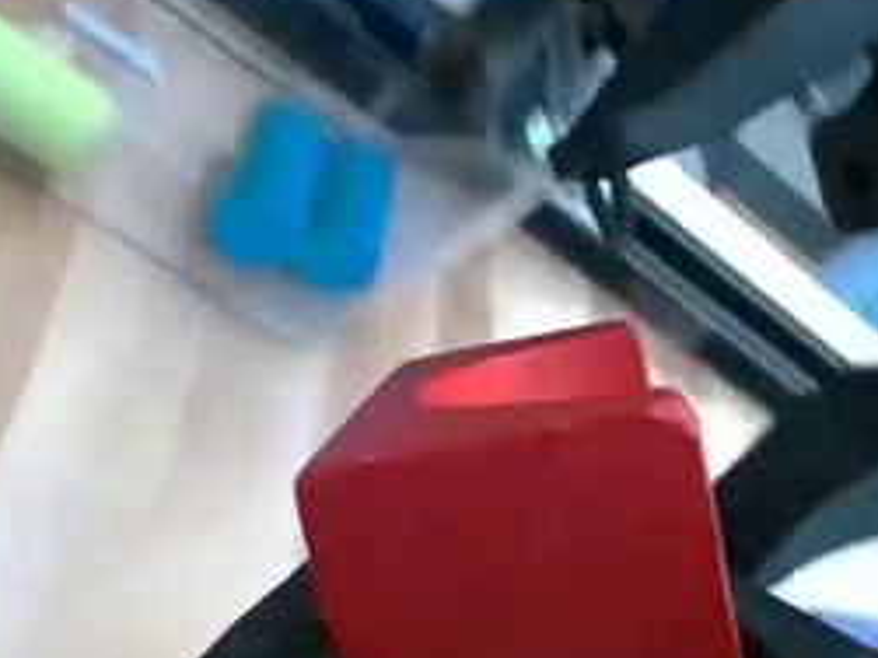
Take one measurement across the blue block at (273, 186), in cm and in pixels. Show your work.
Real span: about 2.7 cm
Edges: (234, 171), (312, 202)
Span in the image = sqrt((312 - 234)^2 + (202 - 171)^2) = 84 px
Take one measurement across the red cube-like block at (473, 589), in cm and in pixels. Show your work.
Real span: about 2.9 cm
Edges: (324, 618), (719, 543)
Span in the image = sqrt((719 - 324)^2 + (618 - 543)^2) = 402 px
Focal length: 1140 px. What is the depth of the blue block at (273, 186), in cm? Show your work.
Depth = focal length * real span / span in the image = 1140 * 2.7 / 84 = 36.6 cm
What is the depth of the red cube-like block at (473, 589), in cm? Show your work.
Depth = focal length * real span / span in the image = 1140 * 2.9 / 402 = 8.2 cm
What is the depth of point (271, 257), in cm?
37.0
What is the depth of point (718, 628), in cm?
8.3
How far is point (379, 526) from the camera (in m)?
0.083
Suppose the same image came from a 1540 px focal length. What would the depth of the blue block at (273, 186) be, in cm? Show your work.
Depth = focal length * real span / span in the image = 1540 * 2.7 / 84 = 49.5 cm
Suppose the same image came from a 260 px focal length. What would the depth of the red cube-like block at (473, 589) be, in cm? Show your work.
Depth = focal length * real span / span in the image = 260 * 2.9 / 402 = 1.9 cm
